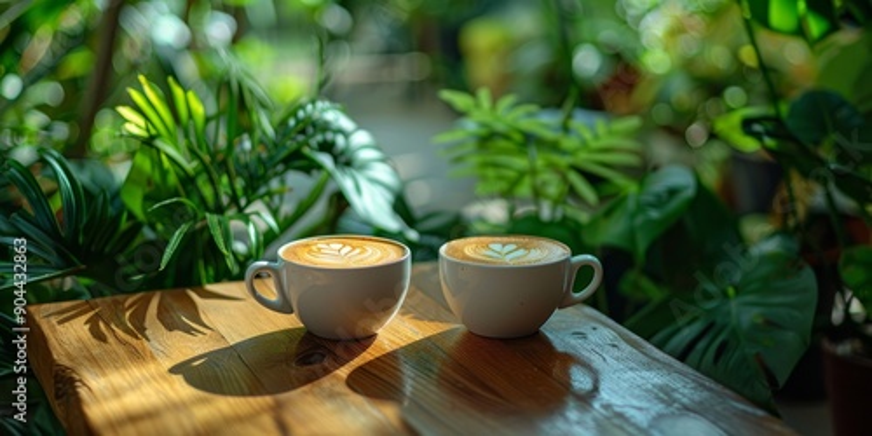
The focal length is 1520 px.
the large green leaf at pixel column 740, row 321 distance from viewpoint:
1346mm
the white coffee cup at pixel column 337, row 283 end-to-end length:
119mm
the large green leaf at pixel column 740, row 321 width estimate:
148mm
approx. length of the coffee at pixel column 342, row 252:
94mm
